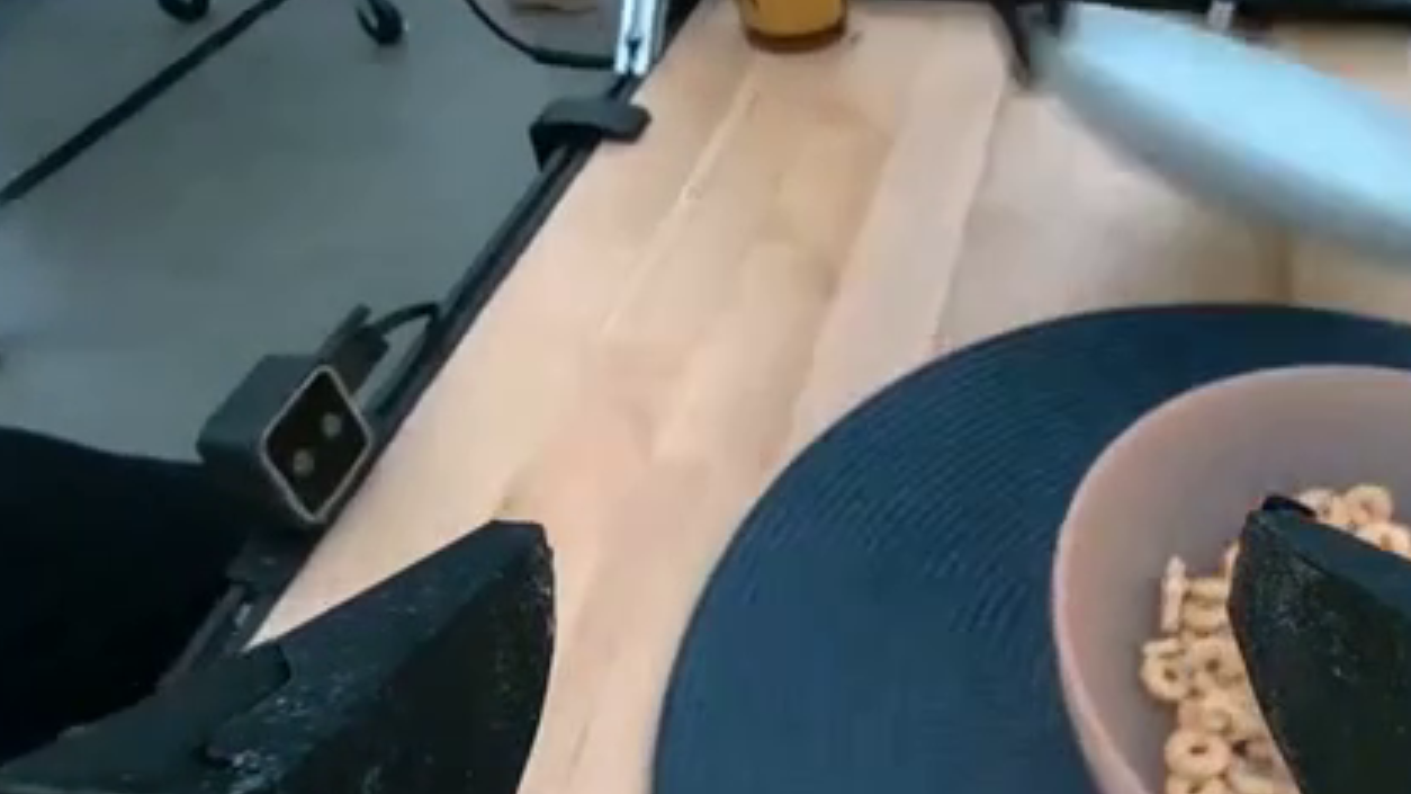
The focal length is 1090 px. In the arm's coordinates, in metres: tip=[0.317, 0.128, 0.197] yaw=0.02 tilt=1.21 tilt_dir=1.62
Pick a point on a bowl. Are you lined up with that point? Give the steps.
Bowl: at (1335, 427)
Where the gripper would land if lowered vertically: below the image
Offset right in the image ≈ 0.138 m
Offset up in the image ≈ 0.162 m
Image right, in the arm's axes = (cos(yaw), sin(yaw)) = (cos(0.02), sin(0.02)) = (1.000, 0.020)
Image up, in the arm's axes = (-sin(yaw), cos(yaw)) = (-0.020, 1.000)
Move = offset right × image right + offset up × image up = 0.138 × (1.000, 0.020) + 0.162 × (-0.020, 1.000) = (0.135, 0.165) m
Goal = tip + move = (0.317, 0.128) + (0.135, 0.165) = (0.452, 0.293) m
Distance to move = √(0.135² + 0.165²) = 0.213 m
Lined up (within 0.02 m)? 0.213 ≥ 0.02, so no
